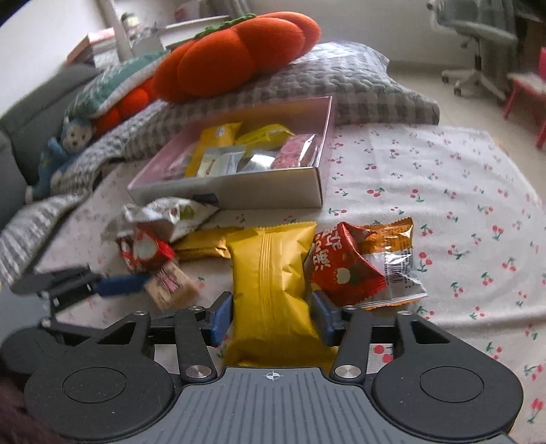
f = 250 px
1. The crinkly yellow foil packet located at (270, 273) and the stuffed toy located at (65, 150): which one is nearer to the camera?
The crinkly yellow foil packet.
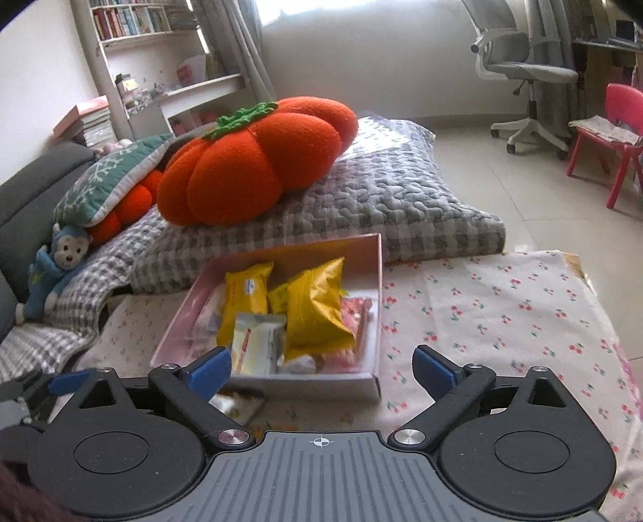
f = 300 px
2. The white pack located at (257, 345) and the big orange pumpkin cushion located at (252, 160): which one is nearer to the camera?
The white pack.
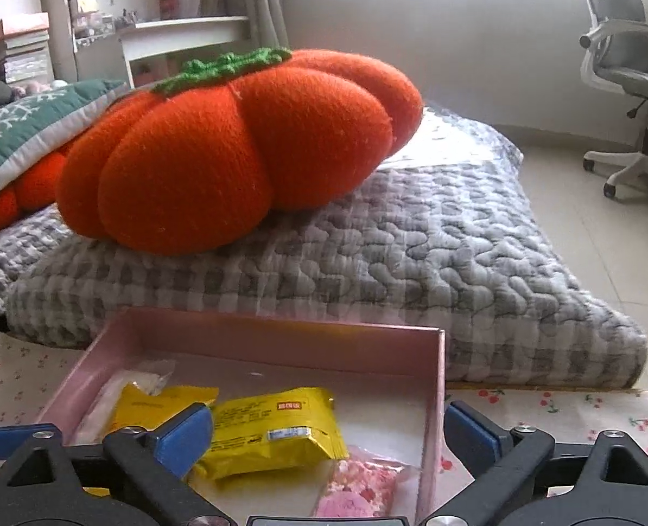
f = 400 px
3. The point at (139, 393) and the point at (143, 70): which one is nearer to the camera?
The point at (139, 393).
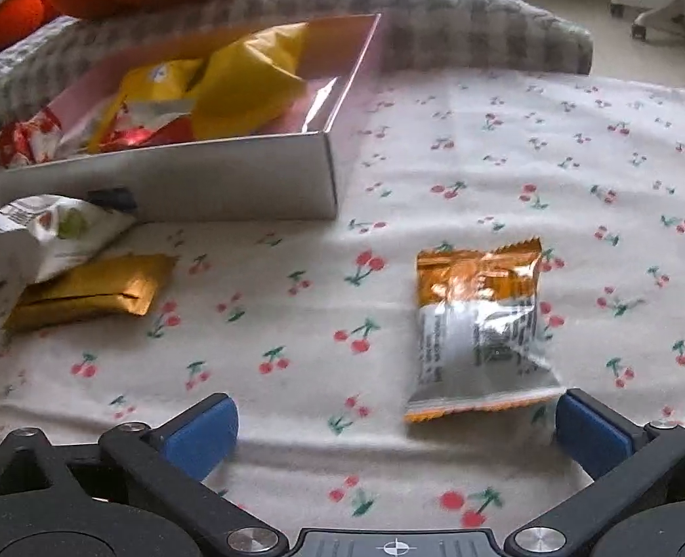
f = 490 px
4. The orange-and-white pack located at (478, 331) and the point at (565, 43): which one is nearer to the camera?
The orange-and-white pack located at (478, 331).
